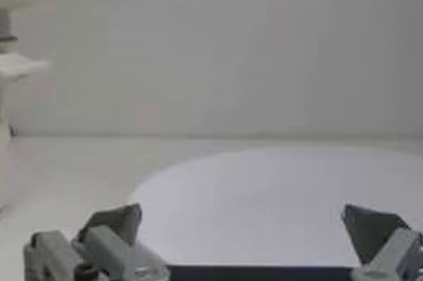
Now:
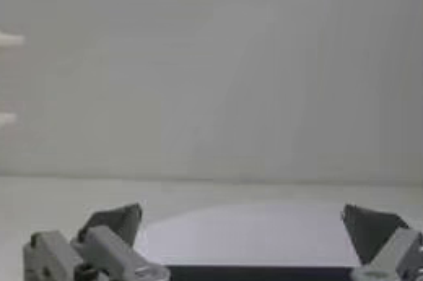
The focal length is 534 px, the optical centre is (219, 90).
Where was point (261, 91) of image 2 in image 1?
[274, 48]
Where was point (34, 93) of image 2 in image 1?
[57, 55]
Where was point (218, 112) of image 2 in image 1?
[234, 70]
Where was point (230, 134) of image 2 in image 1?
[245, 90]
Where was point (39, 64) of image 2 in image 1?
[61, 27]
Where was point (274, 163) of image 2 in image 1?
[288, 117]
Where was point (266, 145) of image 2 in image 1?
[280, 100]
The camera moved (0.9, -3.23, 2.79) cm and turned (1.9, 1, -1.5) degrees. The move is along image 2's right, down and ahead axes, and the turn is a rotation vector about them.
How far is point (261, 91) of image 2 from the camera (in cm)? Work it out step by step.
Match in image 1: (274, 48)
Lens distortion: small
Corrected for the turn = (274, 48) rotated by (-1.9, -1, 1.5) degrees = (265, 67)
Parallax in y = 67 - 91 = -24 px
Pixels from centre = 67 - 90 = -23 px
Depth = (focal length · move down - pixels from centre · move ahead) / parallax = (534 · (-3.23) - (-23) · 2.79) / (-24) = (-1724.82 - (-64.17)) / (-24) = -1660.65 / (-24) = 69.2 cm
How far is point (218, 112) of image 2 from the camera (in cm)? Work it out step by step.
Match in image 1: (234, 70)
Lens distortion: small
Corrected for the turn = (234, 70) rotated by (-1.9, -1, 1.5) degrees = (225, 88)
Parallax in y = 88 - 112 = -24 px
Pixels from centre = 88 - 90 = -2 px
Depth = (focal length · move down - pixels from centre · move ahead) / parallax = (534 · (-3.23) - (-2) · 2.79) / (-24) = (-1724.82 - (-5.58)) / (-24) = -1719.24 / (-24) = 71.6 cm
